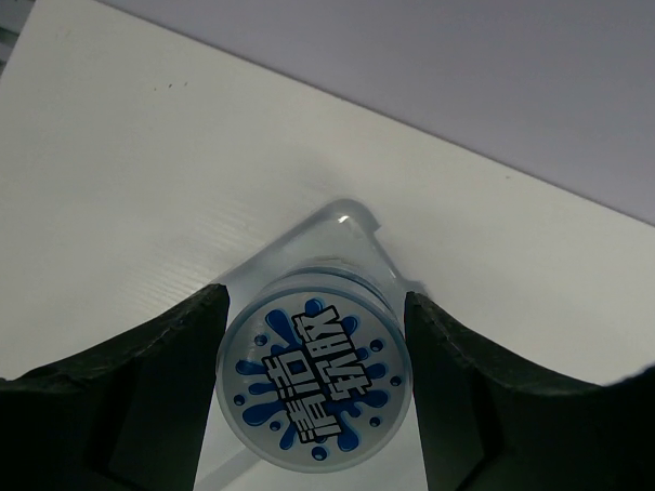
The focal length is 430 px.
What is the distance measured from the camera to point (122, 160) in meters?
0.230

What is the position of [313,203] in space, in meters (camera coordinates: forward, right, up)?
(0.238, -0.008, 0.023)

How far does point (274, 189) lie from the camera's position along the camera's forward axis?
0.236 m

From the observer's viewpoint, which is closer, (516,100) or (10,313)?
(10,313)

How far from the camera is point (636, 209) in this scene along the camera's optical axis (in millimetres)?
257

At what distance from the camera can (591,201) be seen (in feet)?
0.848

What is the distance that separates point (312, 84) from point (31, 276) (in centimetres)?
18.2

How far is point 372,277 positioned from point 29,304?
17.9cm

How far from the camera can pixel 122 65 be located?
0.235m

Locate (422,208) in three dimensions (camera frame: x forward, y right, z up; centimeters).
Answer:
(24.5, 5.5, 2.1)

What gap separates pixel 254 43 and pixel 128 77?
2.83 inches

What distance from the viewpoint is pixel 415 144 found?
24.8 centimetres

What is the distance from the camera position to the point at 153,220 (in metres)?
0.228

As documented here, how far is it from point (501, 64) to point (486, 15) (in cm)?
3.1

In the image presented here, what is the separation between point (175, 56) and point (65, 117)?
0.222ft

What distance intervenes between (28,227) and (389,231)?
0.192 metres

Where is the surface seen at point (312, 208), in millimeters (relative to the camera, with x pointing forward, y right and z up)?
(238, -8, 21)

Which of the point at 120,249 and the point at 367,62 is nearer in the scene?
the point at 120,249

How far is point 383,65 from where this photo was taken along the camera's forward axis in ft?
0.808

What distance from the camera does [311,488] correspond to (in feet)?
0.723
